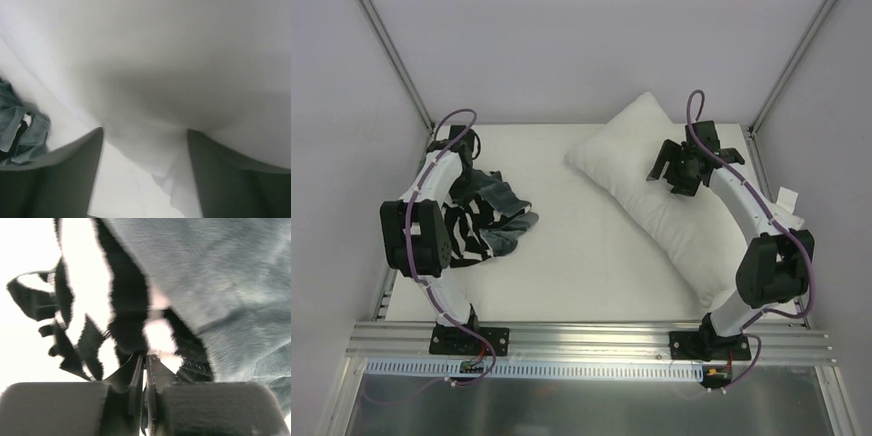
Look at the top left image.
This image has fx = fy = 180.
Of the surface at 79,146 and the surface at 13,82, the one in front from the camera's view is the surface at 79,146.
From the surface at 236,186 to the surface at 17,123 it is fifty centimetres.
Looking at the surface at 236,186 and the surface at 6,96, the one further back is the surface at 6,96.
